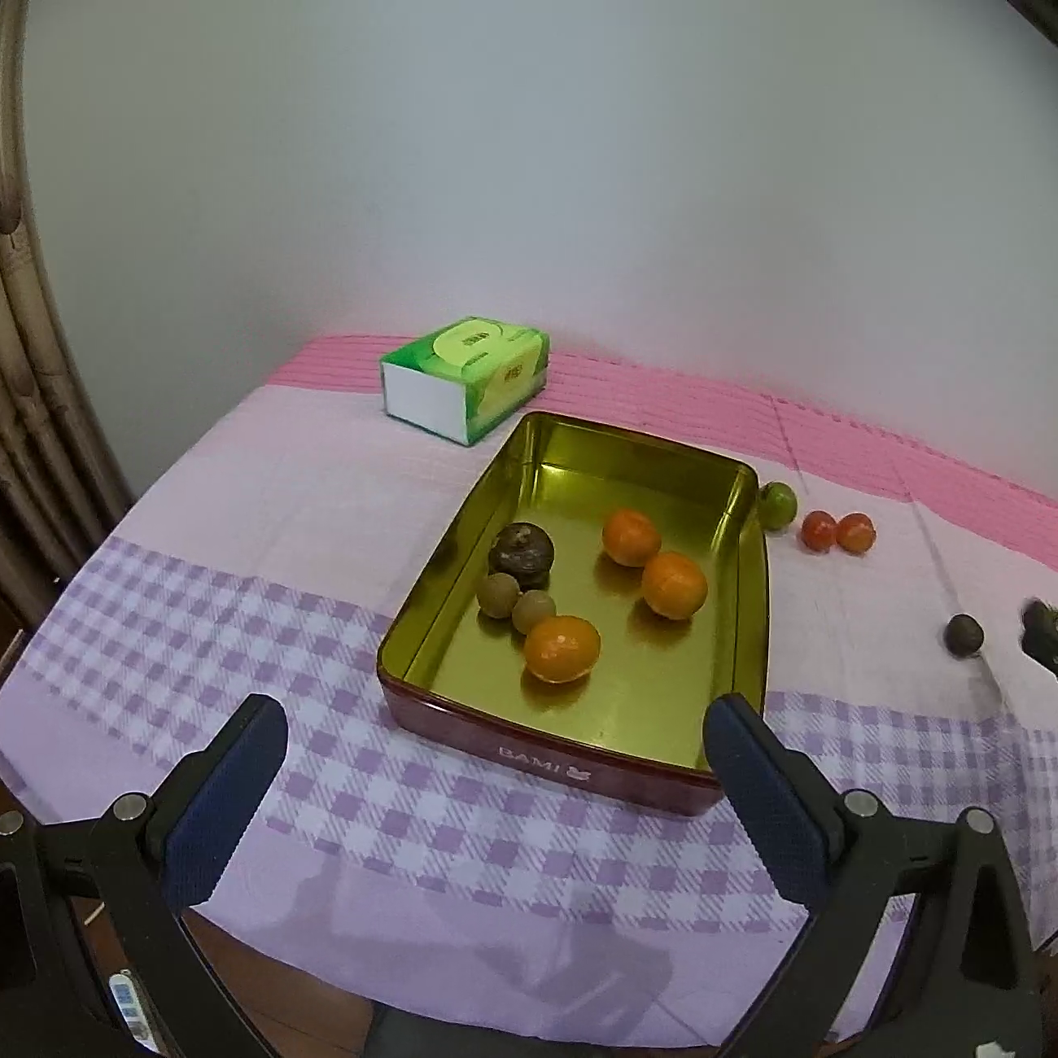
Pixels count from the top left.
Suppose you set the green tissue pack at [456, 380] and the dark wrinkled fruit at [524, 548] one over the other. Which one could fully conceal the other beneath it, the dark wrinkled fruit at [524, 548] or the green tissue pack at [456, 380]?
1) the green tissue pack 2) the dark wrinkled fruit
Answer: 1
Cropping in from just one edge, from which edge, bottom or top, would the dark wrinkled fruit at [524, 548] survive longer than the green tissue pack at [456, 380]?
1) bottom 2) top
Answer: 2
